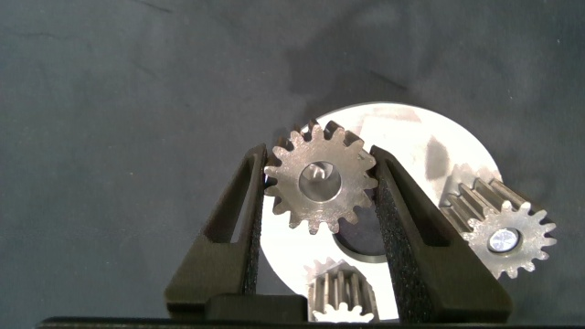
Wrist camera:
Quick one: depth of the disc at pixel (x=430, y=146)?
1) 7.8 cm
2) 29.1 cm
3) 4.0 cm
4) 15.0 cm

4

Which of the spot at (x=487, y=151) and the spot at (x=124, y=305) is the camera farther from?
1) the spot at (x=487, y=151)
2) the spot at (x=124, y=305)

2

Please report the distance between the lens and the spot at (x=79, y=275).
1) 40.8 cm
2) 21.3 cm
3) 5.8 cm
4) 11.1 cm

2

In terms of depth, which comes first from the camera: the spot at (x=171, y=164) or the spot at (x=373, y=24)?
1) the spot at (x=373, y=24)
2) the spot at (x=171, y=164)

1

